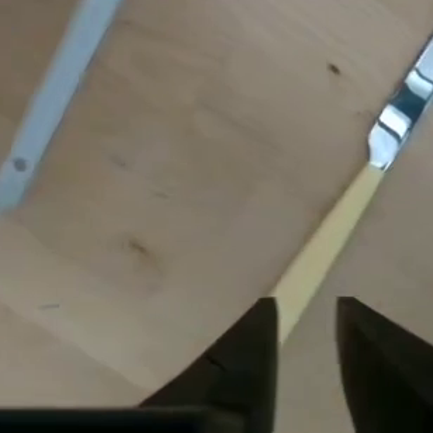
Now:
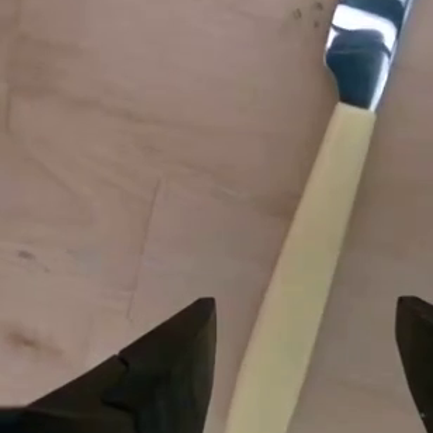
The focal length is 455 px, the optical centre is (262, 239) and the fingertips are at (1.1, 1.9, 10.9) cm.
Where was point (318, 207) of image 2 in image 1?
[337, 220]
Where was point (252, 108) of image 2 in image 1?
[322, 153]
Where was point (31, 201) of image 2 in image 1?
[180, 166]
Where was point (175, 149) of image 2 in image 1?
[276, 162]
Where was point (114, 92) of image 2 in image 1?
[255, 123]
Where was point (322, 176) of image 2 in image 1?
[348, 198]
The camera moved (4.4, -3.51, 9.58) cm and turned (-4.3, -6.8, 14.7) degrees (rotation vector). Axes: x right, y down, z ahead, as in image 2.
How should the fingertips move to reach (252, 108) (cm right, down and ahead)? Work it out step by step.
In image 1: (322, 153)
Lens distortion: small
With the camera's turn undone = (322, 153) rotated by (4.3, 6.8, -14.7) degrees = (350, 95)
Shift in x = 350 - 252 = 98 px
Pixels from centre = 350 - 262 = 88 px
Depth = (focal length · move right - pixels from centre · move ahead) / shift = (455 · 4.4 - 88 · 9.58) / 98 = (2002 - 843.04) / 98 = 1158.96 / 98 = 11.8 cm
Right of the camera = (x - centre x) · depth / focal length = (252 - 262) · 11.8 / 455 = -0.3 cm
Down from the camera = (y - centre y) · depth / focal length = (108 - 239) · 11.8 / 455 = -3.4 cm
Offset = (right, down, depth) - fingertips = (-0.3, -3.4, 11.8) - (1.1, 1.9, 10.9) = (-1.4, -5.3, 0.9) cm
Between the fingers? no
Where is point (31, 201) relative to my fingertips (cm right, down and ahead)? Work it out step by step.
In image 1: (180, 166)
Lens distortion: small
With the camera's turn undone = (180, 166) rotated by (4.3, 6.8, -14.7) degrees = (214, 149)
Shift in x = 214 - 31 = 183 px
Pixels from centre = 214 - 262 = -48 px
Depth = (focal length · move right - pixels from centre · move ahead) / shift = (455 · 4.4 - (-48) · 9.58) / 183 = (2002 - (-459.84)) / 183 = 2461.84 / 183 = 13.5 cm
Right of the camera = (x - centre x) · depth / focal length = (31 - 262) · 13.5 / 455 = -6.9 cm
Down from the camera = (y - centre y) · depth / focal length = (201 - 239) · 13.5 / 455 = -1.1 cm
Offset = (right, down, depth) - fingertips = (-6.9, -1.1, 13.5) - (1.1, 1.9, 10.9) = (-8.0, -3.0, 2.6) cm
Between the fingers? no
